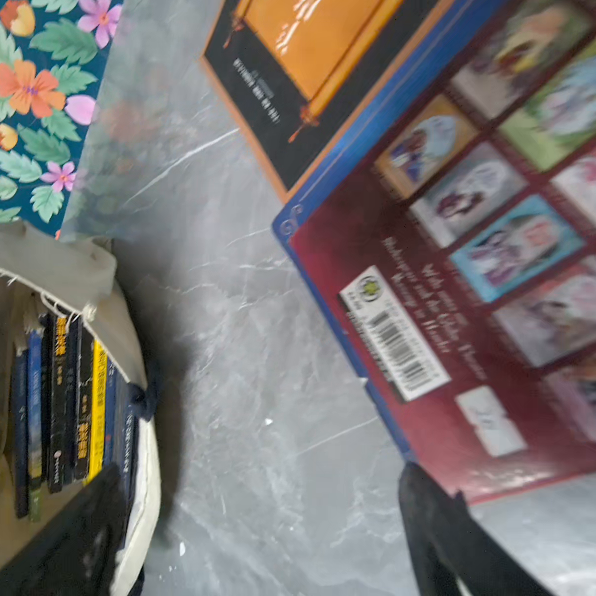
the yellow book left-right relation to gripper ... Left
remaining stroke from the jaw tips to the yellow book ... 20.6 cm
